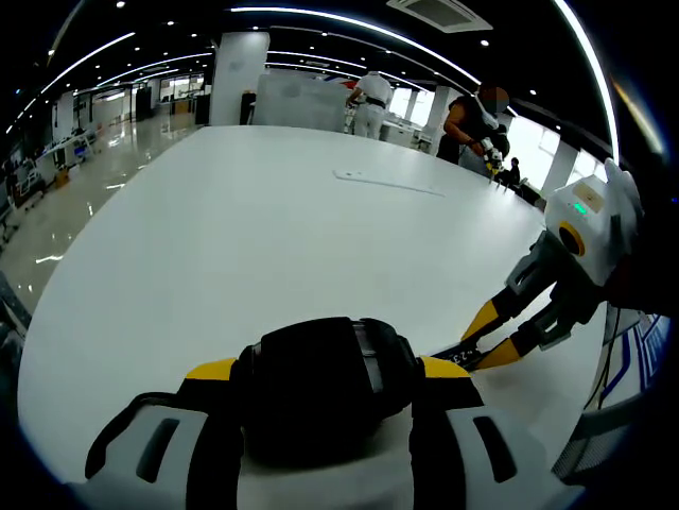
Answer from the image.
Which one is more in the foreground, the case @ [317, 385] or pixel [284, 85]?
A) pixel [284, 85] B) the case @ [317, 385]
B) the case @ [317, 385]
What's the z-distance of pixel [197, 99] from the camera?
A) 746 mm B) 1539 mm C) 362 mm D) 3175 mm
D) 3175 mm
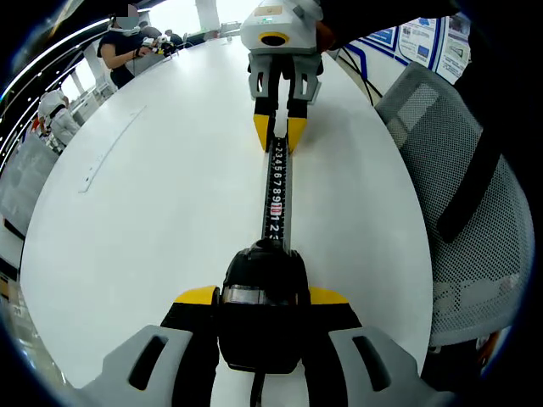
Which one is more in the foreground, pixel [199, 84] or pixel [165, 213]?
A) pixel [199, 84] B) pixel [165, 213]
B) pixel [165, 213]
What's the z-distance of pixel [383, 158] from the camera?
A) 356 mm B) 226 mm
B) 226 mm
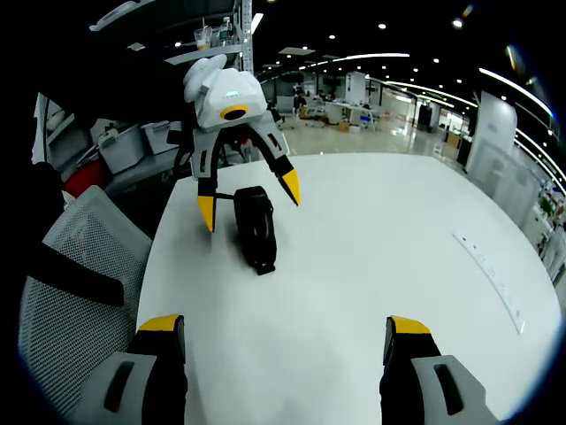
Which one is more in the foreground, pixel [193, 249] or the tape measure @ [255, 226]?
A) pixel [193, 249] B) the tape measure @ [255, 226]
B) the tape measure @ [255, 226]
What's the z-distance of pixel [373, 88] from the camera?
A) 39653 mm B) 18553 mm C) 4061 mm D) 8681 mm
C) 4061 mm
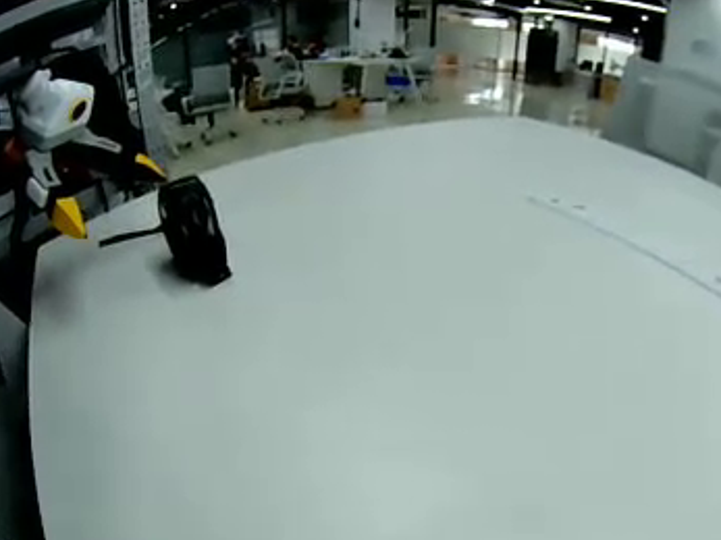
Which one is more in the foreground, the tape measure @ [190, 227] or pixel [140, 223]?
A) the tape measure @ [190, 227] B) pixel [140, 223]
A) the tape measure @ [190, 227]
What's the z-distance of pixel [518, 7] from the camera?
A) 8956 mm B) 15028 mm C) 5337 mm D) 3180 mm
C) 5337 mm
